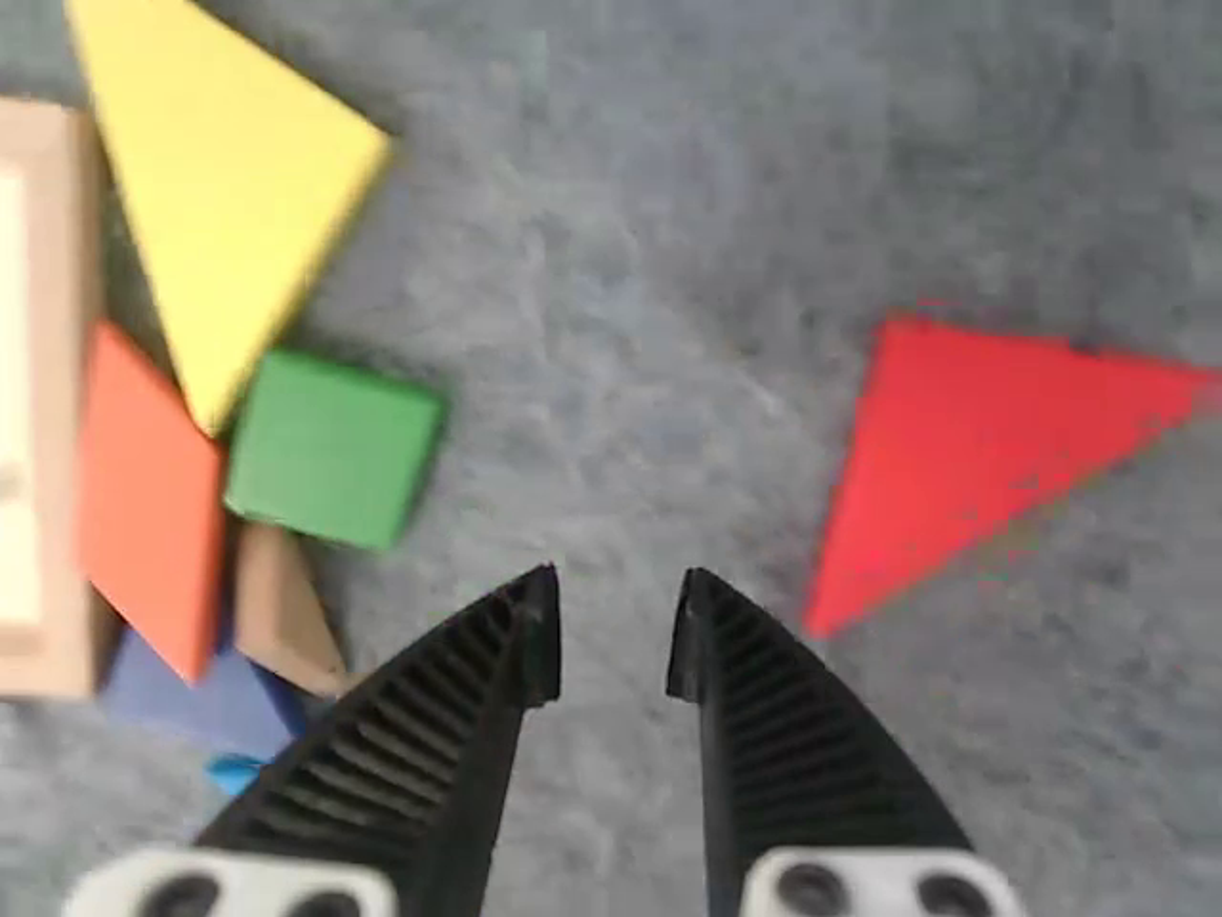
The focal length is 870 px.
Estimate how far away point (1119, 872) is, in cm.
20.4
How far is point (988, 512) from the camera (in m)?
0.179
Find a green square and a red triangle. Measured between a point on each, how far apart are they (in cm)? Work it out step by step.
Green square: pixel (335, 446), depth: about 17.2 cm
Red triangle: pixel (974, 449), depth: about 17.5 cm
Offset in the image plane: about 12.8 cm
Depth offset = 17.5 - 17.2 = 0.3 cm
Distance = sqrt(offset in the image plane^2 + depth offset^2) = sqrt(12.8^2 + 0.3^2) = 12.8 cm
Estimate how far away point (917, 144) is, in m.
0.163
